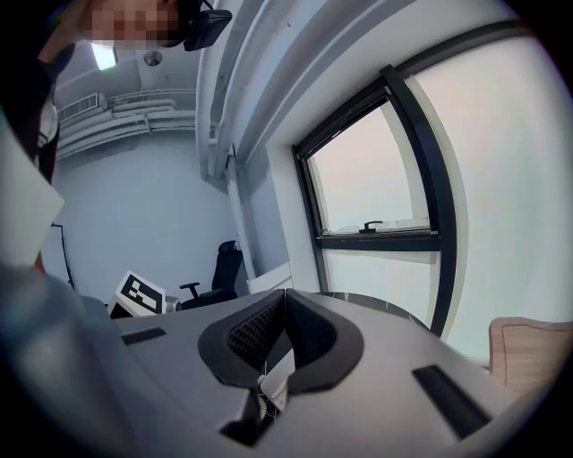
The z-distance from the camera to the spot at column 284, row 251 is 108 centimetres.
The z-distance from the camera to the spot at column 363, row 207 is 84 centimetres.
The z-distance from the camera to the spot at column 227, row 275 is 146 centimetres.
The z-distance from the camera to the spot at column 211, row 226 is 171 centimetres.
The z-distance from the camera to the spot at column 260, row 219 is 145 centimetres.
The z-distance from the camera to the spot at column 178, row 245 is 150 centimetres.
